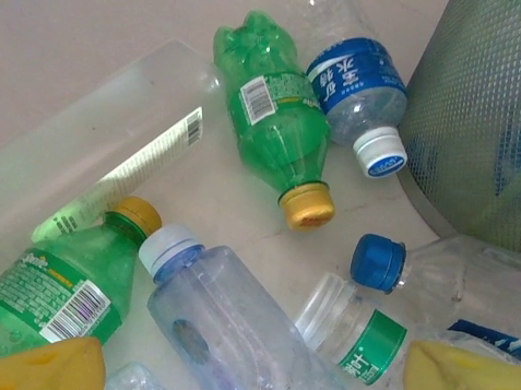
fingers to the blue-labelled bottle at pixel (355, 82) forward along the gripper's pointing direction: 8.4 inches
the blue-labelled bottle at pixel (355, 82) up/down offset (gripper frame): Up by 0.8 inches
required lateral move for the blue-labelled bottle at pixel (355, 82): Right
